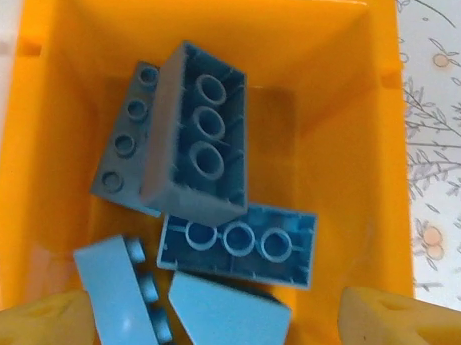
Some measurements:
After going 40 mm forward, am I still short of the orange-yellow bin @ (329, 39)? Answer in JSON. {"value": true}
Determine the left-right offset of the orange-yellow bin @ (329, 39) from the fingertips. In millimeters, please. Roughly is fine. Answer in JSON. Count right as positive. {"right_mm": 43}
